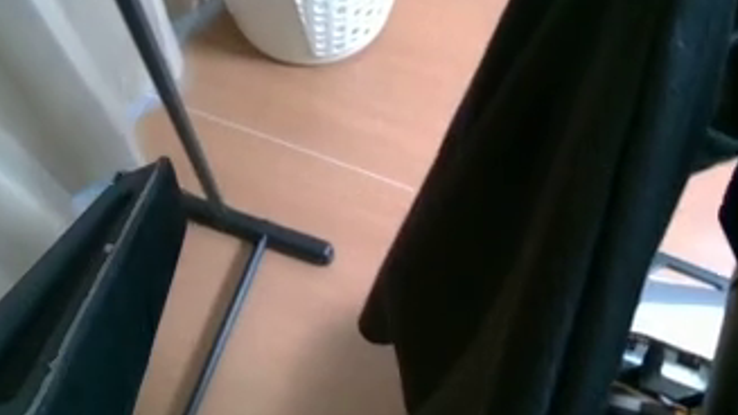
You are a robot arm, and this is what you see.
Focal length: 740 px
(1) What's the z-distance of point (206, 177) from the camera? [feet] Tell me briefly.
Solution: Somewhere near 3.7 ft.
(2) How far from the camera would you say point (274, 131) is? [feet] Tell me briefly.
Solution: It's about 4.6 ft away.
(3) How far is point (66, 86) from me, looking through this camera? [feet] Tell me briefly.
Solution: 3.4 ft from the camera.
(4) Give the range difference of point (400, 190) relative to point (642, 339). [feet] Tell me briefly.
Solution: My estimate is 1.0 ft.
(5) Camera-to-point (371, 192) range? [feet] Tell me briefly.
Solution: Approximately 4.5 ft.
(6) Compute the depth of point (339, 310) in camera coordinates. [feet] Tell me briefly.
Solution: Roughly 4.2 ft.
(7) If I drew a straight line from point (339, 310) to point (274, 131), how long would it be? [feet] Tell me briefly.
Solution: The distance is about 1.2 ft.
